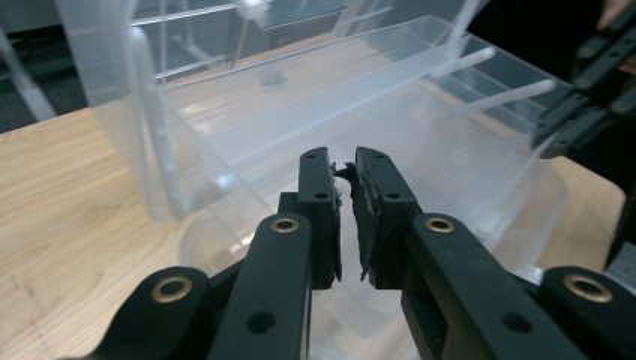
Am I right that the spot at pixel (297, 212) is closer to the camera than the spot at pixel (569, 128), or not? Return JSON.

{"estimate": true}

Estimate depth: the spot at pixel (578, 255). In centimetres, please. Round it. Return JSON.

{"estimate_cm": 38}

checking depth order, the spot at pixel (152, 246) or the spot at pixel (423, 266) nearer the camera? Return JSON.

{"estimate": "spot at pixel (423, 266)"}

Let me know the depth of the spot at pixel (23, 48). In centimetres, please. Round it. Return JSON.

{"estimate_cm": 157}

